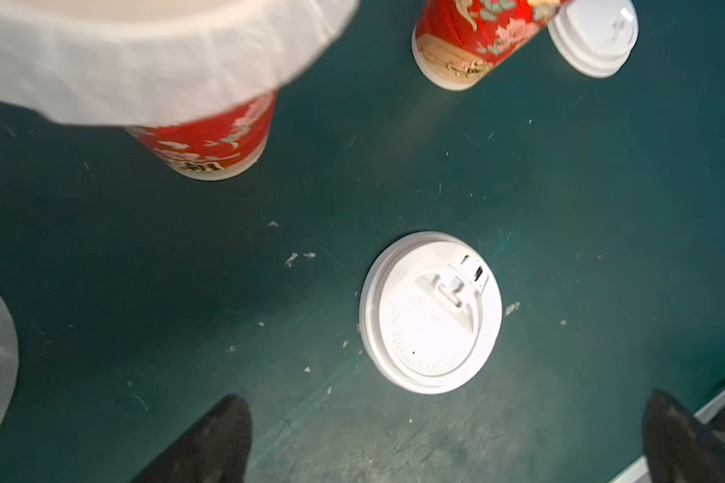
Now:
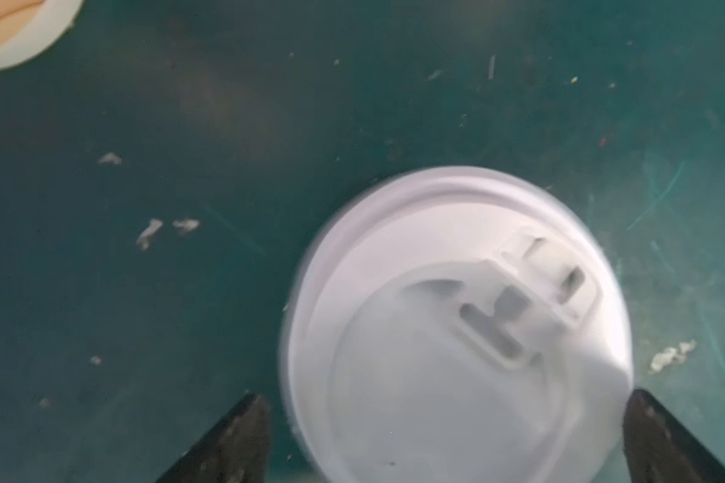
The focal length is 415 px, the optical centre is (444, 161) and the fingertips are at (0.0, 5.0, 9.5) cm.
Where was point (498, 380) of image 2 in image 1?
[452, 312]
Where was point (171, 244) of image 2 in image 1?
[303, 264]
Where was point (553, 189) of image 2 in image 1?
[465, 239]
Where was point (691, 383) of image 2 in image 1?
[520, 318]
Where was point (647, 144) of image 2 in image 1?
[498, 221]
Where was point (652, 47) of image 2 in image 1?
[498, 183]
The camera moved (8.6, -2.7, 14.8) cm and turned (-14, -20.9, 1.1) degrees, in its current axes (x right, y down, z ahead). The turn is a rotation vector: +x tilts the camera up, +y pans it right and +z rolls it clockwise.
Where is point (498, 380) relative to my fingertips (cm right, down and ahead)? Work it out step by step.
Same point in image 1: (452, 312)
Lens distortion: small
Corrected for the turn = (452, 312) rotated by (14, 20.9, -1.1) degrees = (609, 209)
Parallax in y = 209 - 380 = -171 px
Pixels from centre = 209 - 161 = 48 px
Depth = (focal length * move down - pixels from centre * move ahead) / parallax = (415 * (-2.7) - 48 * 14.8) / (-171) = (-1120.5 - 710.4) / (-171) = -1830.9 / (-171) = 10.7 cm
Right of the camera ~ 1.4 cm
Down from the camera ~ 5.2 cm
Offset = (right, down, depth) - fingertips = (1.4, 5.2, 10.7) - (0.0, 5.0, 9.5) = (1.4, 0.2, 1.2) cm
If I closed now, would that point be between the fingertips? maybe
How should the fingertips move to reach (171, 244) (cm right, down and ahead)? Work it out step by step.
Same point in image 1: (303, 264)
Lens distortion: small
Corrected for the turn = (303, 264) rotated by (14, 20.9, -1.1) degrees = (463, 158)
Parallax in x = 463 - 171 = 292 px
Pixels from centre = 463 - 444 = 19 px
Depth = (focal length * move right - pixels from centre * move ahead) / parallax = (415 * 8.6 - 19 * 14.8) / 292 = (3569 - 281.2) / 292 = 3287.8 / 292 = 11.3 cm
Right of the camera ~ -7.4 cm
Down from the camera ~ 2.1 cm
Offset = (right, down, depth) - fingertips = (-7.4, 2.1, 11.3) - (0.0, 5.0, 9.5) = (-7.4, -2.9, 1.8) cm
If I closed now, would that point be between the fingertips? no
